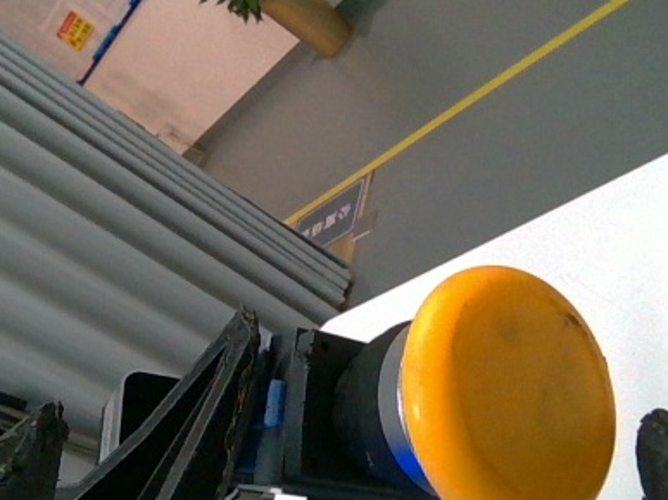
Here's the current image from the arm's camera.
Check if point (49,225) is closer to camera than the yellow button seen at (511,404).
No.
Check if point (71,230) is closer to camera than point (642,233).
No.
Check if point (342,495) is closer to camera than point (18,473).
No.
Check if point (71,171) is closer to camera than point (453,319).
No.
